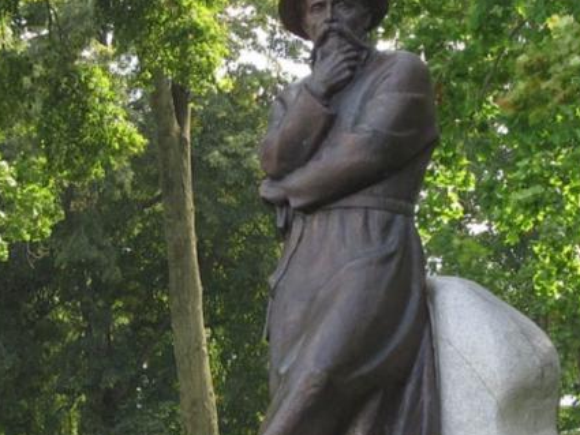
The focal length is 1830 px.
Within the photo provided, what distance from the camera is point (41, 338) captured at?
116 ft

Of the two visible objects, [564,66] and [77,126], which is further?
[77,126]

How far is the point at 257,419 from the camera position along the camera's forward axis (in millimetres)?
32398

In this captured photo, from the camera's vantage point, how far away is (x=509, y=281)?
33.0m

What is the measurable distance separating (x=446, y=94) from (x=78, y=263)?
18.9 m

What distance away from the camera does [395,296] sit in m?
8.72

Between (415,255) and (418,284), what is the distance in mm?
145

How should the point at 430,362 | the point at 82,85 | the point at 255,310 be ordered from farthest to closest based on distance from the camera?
the point at 255,310
the point at 82,85
the point at 430,362

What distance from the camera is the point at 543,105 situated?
497 inches

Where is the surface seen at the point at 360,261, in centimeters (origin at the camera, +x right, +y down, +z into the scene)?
(34, 21, 876)

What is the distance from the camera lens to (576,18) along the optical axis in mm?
13295

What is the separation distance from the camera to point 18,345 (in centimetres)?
3480

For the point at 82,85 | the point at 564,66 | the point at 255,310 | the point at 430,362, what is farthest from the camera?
the point at 255,310

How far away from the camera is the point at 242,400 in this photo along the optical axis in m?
32.3

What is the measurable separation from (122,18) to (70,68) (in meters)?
1.48

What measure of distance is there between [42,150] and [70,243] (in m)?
11.7

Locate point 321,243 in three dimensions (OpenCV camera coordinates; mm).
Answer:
(153, 127, 8957)

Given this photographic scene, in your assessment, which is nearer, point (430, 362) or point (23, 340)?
point (430, 362)

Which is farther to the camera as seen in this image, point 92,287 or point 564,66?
point 92,287

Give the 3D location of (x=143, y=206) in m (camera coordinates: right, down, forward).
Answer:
(-2.76, -0.21, 34.57)

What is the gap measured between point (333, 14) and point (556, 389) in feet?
7.13

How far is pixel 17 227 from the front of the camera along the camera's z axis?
82.6ft

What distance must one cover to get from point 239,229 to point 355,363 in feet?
82.3
